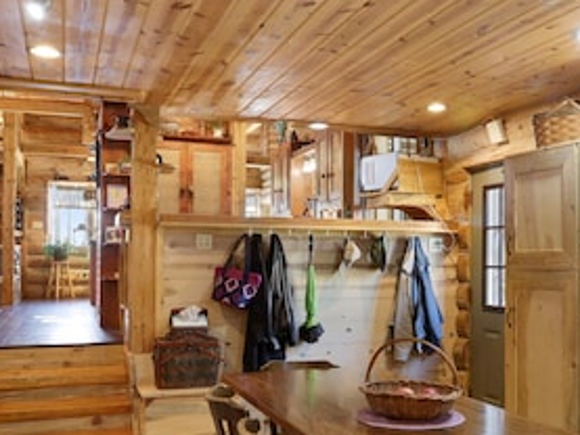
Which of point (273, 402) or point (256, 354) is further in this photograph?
point (256, 354)

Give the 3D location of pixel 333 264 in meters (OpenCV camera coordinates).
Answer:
(0.37, 0.39, 5.46)

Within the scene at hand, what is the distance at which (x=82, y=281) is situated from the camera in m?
13.0

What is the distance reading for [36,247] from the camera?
509 inches

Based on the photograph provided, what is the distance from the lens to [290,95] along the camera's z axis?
469 cm

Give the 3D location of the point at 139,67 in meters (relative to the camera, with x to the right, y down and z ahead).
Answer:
(-0.87, -0.86, 4.16)

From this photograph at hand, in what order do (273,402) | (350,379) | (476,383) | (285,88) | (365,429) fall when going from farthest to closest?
(476,383), (285,88), (350,379), (273,402), (365,429)

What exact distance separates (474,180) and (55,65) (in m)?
3.19

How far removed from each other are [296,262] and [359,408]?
290 centimetres

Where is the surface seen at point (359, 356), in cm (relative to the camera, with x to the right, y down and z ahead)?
(58, 116, 545)

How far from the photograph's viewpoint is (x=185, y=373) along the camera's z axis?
461 cm

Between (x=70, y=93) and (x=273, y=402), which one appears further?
(x=70, y=93)

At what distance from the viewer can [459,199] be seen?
5636 mm

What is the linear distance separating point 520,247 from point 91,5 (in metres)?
2.60

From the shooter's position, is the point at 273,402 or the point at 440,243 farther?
the point at 440,243

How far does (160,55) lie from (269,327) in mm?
2094

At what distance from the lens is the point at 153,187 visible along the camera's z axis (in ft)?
16.6

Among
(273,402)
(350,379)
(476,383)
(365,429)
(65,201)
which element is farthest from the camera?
(65,201)

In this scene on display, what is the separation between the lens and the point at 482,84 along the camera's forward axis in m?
4.22

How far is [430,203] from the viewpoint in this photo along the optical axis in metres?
5.69

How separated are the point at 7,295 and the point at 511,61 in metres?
8.53

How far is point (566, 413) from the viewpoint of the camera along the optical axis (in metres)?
3.46

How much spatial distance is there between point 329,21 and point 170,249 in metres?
2.39
